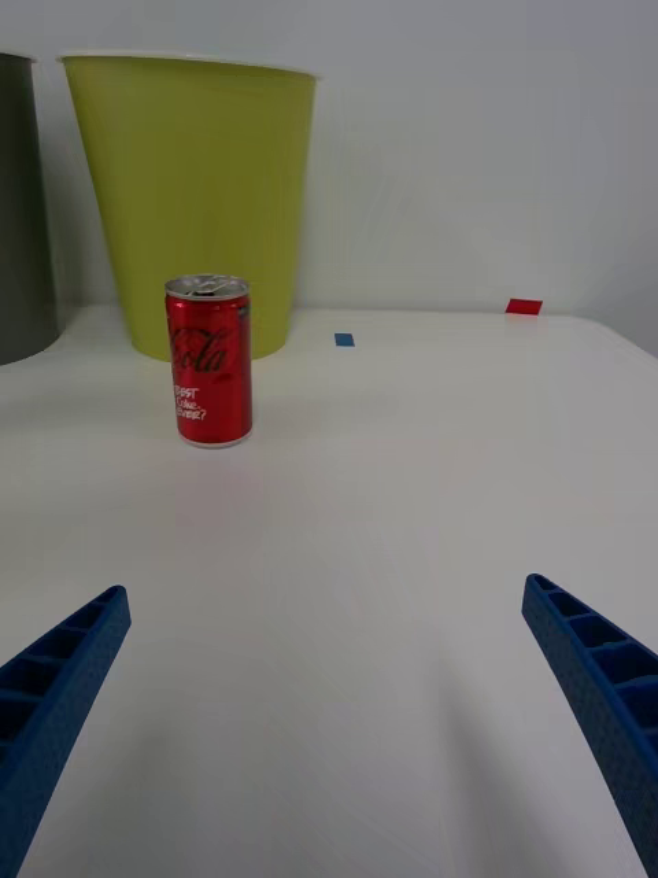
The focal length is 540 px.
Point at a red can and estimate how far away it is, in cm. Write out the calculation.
Pixel: (210, 358)
Edge pixels: (207, 275), (210, 444)
Span in pixels = sqrt((210 - 207)**2 + (444 - 275)**2) = 169 px
Real span ~ 10.9 cm
Depth = focal length * real span / span in pixels = 540 * 10.9 / 169 = 34.8 cm
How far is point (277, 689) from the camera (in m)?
0.22
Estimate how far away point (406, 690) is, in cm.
21.8
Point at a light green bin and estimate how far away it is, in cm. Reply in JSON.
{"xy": [191, 194], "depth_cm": 40.2}
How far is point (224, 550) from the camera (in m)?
0.28
